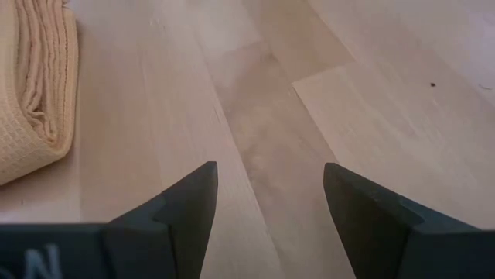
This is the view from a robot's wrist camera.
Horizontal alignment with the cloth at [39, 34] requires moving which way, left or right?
Left.
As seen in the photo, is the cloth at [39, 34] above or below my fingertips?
Above.
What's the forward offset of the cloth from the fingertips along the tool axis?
About 0.092 metres.
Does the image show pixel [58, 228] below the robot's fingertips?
Yes.
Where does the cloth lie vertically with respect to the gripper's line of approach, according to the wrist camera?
Up 0.065 metres.
